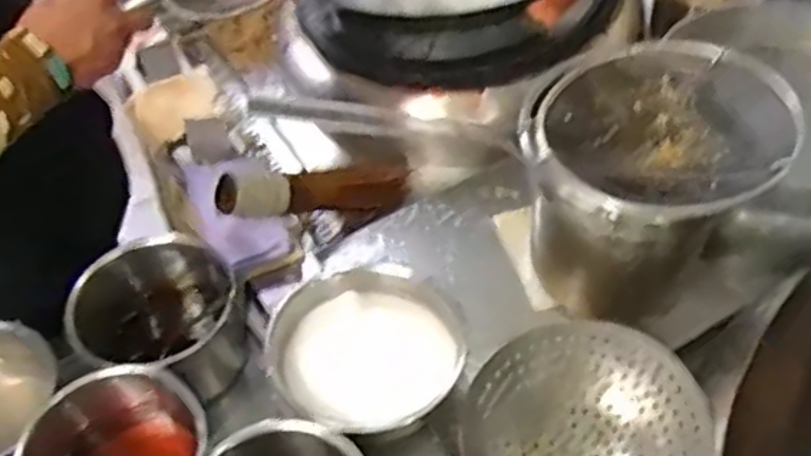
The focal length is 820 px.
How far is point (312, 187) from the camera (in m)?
0.975
